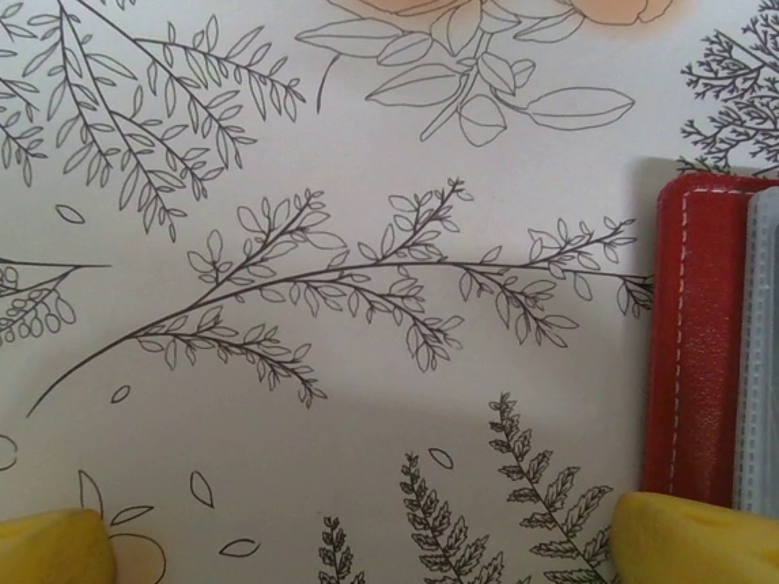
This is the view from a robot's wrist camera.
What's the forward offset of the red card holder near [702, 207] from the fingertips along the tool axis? 2.4 cm
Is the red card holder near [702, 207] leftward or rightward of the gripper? right
